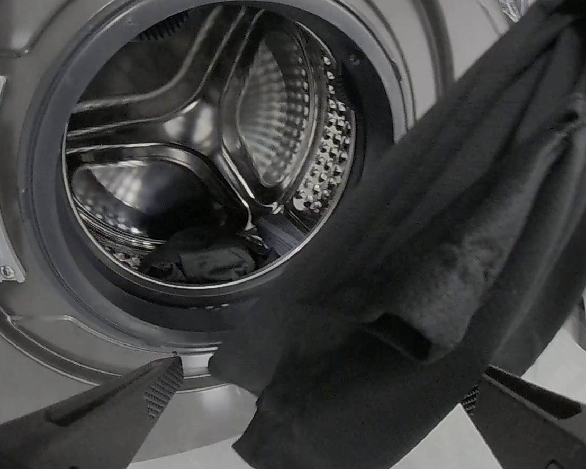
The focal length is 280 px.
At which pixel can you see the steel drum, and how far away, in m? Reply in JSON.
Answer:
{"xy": [263, 102], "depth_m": 0.459}

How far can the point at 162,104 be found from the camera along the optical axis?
14.36 inches

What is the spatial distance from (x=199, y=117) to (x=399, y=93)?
1.036ft

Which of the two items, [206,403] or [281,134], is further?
[281,134]

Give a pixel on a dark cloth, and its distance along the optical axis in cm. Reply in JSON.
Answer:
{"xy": [200, 255], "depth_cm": 34.1}

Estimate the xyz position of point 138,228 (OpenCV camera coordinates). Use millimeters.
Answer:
(-282, -9, 466)

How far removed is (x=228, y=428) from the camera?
1.285 feet

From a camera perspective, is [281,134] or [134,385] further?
[281,134]

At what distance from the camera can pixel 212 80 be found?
37.9 centimetres

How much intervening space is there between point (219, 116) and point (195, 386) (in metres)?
0.39

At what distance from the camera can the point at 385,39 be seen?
0.600 feet

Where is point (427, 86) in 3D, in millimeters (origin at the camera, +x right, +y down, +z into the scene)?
(131, -145, 229)

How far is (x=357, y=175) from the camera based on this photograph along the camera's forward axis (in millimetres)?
321

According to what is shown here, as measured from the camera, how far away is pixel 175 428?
316mm

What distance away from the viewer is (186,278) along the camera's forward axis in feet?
1.07

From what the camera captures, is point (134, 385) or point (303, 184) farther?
point (303, 184)

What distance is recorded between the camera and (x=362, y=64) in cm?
19.4

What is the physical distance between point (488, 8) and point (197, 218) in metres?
0.55

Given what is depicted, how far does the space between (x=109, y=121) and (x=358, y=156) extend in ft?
1.19
